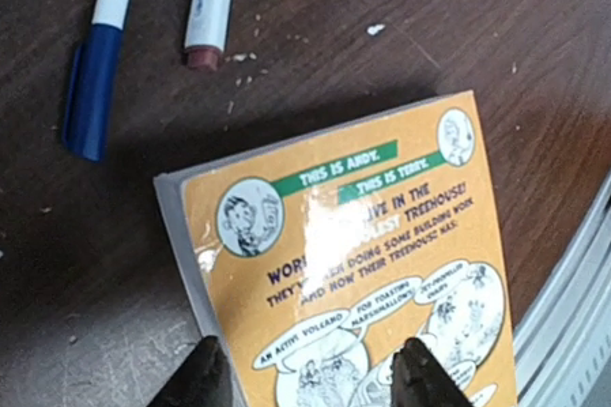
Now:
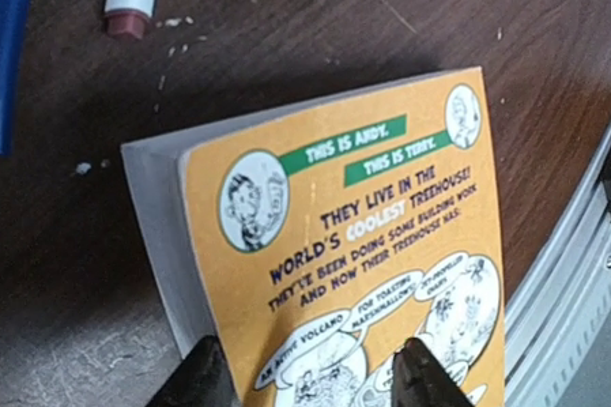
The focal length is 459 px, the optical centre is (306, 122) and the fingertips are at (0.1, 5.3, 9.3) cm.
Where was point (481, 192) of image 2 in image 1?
[477, 205]
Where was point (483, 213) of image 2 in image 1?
[482, 223]
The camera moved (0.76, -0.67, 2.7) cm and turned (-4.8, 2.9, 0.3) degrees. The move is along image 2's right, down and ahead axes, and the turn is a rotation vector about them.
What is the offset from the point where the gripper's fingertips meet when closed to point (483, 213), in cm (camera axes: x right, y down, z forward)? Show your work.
Match in image 1: (482, 223)
Lens distortion: too large to triangulate
Depth: about 16.3 cm
Right of the camera: about 6.7 cm
Down from the camera: about 3.4 cm
Offset = (right, down, depth) - fingertips = (6.7, 3.4, 16.3) - (0.1, 5.3, 9.3) = (6.6, -1.9, 7.0) cm
Would closing now pinch that exact spot? no
